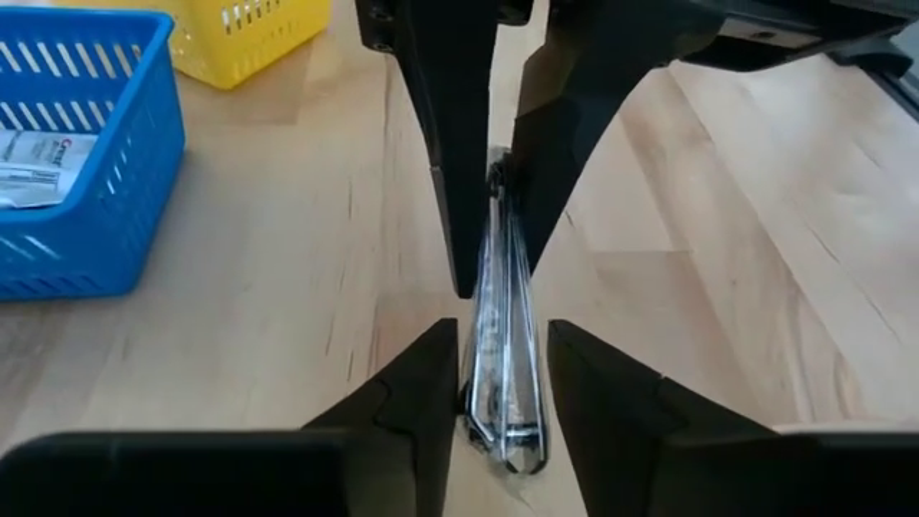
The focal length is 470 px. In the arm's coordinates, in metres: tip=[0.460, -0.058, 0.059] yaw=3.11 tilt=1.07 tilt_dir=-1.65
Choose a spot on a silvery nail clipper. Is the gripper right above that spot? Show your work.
Silvery nail clipper: pixel (500, 331)
Where the gripper would land: (506, 343)
Gap right in the image ~ -0.003 m
Gap up in the image ~ -0.002 m
Image right, in the arm's axes = (cos(yaw), sin(yaw)) = (cos(3.11), sin(3.11)) = (-1.000, 0.032)
Image up, in the arm's axes = (-sin(yaw), cos(yaw)) = (-0.032, -1.000)
Move = gap right * image right + gap up * image up = -0.003 * (-1.000, 0.032) + (-0.002) * (-0.032, -1.000) = (0.003, 0.002) m
Target = tip + move = (0.460, -0.058) + (0.003, 0.002) = (0.463, -0.056) m
Distance to move = sqrt(0.003**2 + 0.002**2) = 0.004 m
Lined up (within 0.02 m)? 0.004 < 0.02, so yes
